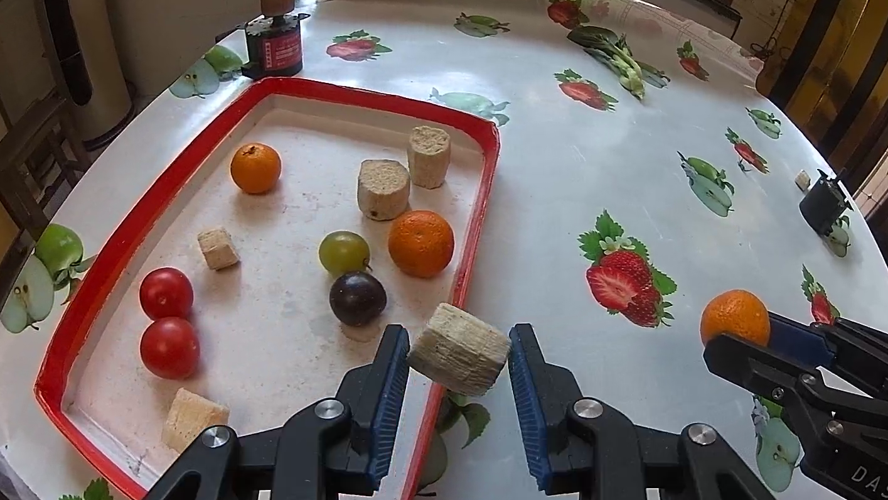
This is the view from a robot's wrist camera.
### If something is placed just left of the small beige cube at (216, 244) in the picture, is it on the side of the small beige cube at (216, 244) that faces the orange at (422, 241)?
no

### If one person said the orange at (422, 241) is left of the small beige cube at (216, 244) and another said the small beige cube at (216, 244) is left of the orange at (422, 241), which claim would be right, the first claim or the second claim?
the second claim

